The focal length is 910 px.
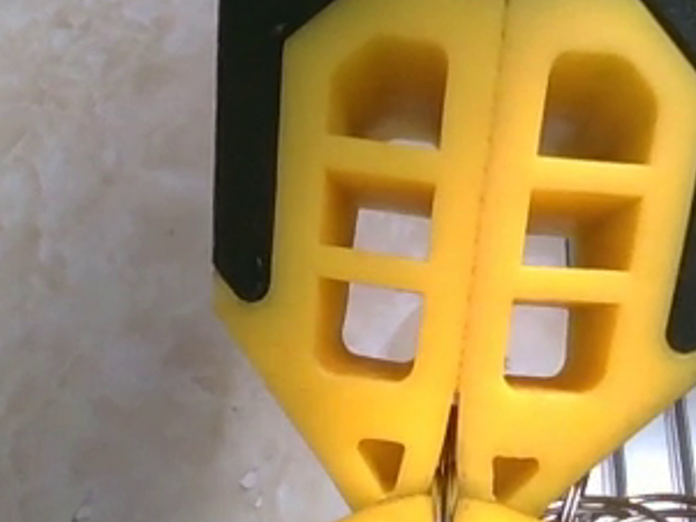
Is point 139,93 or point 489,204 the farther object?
point 139,93

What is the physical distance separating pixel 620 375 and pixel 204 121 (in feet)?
1.565

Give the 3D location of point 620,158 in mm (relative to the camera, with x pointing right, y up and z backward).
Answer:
(29, 11, -94)

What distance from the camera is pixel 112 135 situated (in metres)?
0.547

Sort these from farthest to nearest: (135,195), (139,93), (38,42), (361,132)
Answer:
(38,42), (139,93), (135,195), (361,132)

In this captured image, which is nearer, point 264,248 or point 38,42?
point 264,248

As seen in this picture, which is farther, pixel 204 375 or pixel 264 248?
pixel 204 375

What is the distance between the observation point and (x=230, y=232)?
0.091m

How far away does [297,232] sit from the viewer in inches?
3.55

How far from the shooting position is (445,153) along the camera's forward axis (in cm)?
8.6

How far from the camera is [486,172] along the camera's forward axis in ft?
0.284

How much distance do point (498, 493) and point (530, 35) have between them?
0.048 meters

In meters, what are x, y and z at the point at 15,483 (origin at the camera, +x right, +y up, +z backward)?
(-0.148, -0.099, -0.426)

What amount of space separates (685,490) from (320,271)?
0.341m

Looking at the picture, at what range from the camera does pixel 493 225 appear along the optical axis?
0.286ft

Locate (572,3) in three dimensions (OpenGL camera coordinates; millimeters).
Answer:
(21, 24, -81)

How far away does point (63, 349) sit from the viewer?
1.524ft

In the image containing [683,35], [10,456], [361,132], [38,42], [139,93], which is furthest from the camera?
[38,42]

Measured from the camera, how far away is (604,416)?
0.092 metres

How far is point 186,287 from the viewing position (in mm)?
477

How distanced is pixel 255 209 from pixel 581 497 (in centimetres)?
33.0

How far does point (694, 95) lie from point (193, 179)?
0.454 meters
